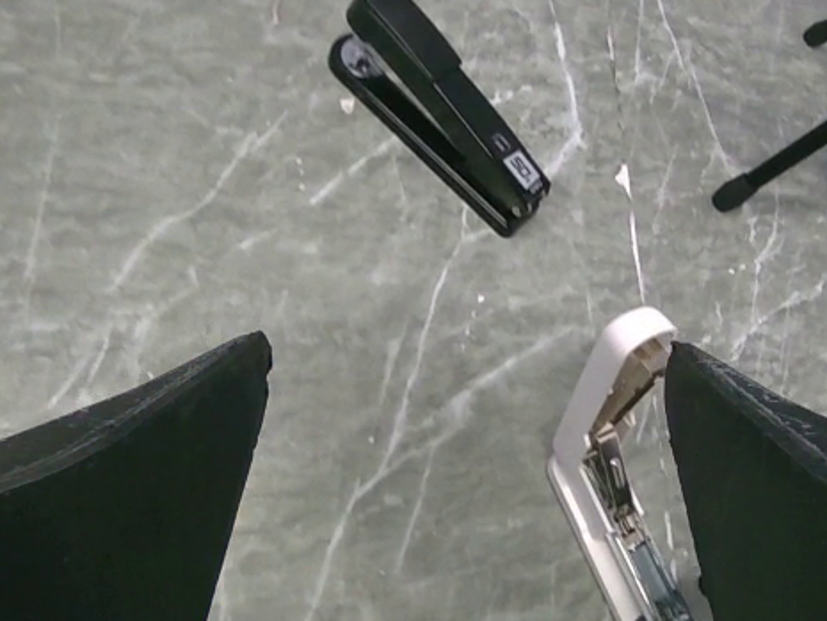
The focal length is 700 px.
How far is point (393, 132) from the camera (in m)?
0.40
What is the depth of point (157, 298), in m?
0.32
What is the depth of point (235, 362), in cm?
13.1
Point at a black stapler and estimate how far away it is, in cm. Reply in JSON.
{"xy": [449, 123], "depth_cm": 37.2}
